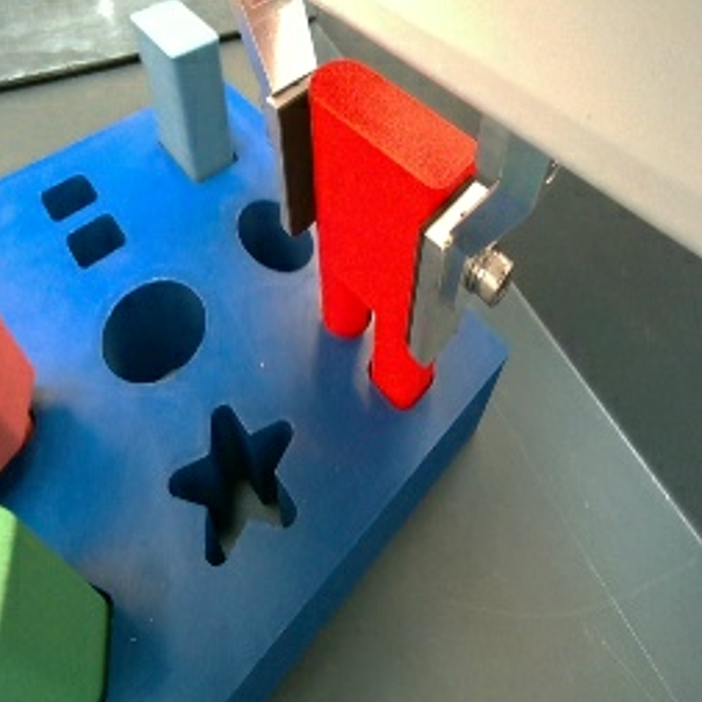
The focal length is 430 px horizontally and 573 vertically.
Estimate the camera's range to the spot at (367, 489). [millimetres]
About 155 millimetres
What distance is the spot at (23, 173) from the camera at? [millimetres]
About 225 millimetres
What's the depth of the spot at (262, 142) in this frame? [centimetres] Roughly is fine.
About 25 centimetres
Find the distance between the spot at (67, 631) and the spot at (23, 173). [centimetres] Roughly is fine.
About 20 centimetres
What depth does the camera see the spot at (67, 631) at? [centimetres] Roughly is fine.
About 10 centimetres
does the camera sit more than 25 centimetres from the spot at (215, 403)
No
